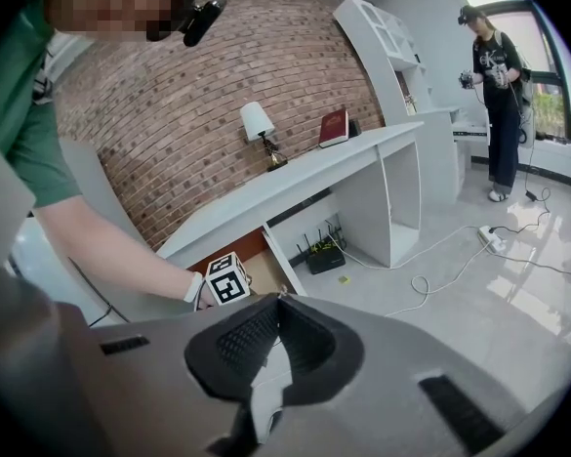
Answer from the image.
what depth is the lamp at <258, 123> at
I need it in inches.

Around 25.3 inches.

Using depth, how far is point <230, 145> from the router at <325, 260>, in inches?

Roughly 38.6 inches.

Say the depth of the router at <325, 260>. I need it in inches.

Its depth is about 40.3 inches.

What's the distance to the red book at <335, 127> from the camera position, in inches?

25.9 inches.

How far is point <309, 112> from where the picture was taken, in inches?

About 33.7 inches.

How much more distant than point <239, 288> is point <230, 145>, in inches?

Roughly 20.4 inches farther from the camera.

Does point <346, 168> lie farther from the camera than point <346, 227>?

nope

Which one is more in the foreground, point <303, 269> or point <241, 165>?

It's point <241, 165>.

